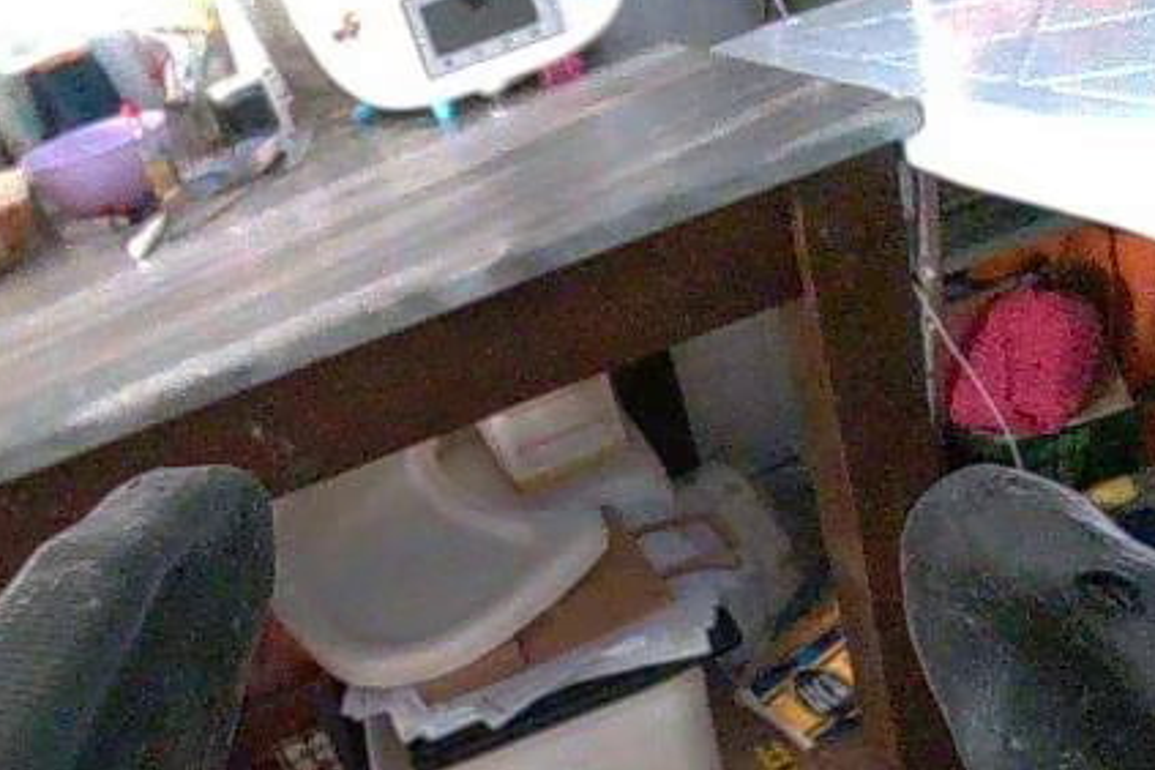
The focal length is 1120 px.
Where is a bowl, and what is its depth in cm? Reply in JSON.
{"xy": [86, 173], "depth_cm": 92.8}
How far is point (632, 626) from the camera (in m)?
0.970
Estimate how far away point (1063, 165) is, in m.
0.468
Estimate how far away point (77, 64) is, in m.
1.033
